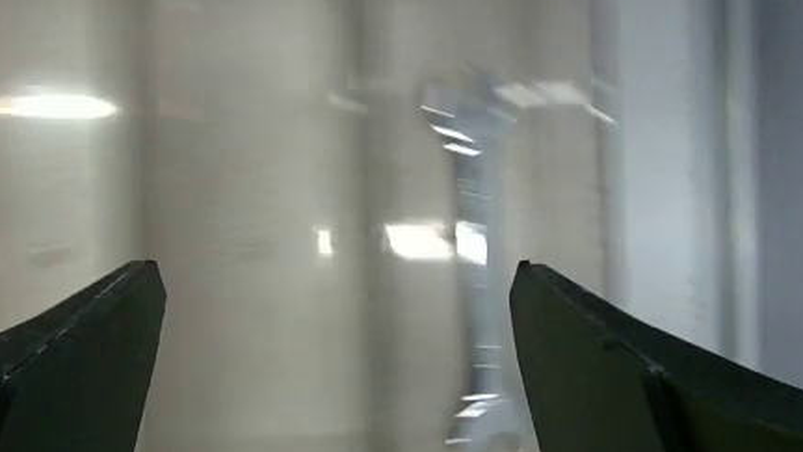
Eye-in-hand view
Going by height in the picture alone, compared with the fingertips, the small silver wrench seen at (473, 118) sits higher.
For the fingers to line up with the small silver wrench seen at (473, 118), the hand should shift 5.6 centimeters to the right.
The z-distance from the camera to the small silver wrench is 29.4 centimeters.
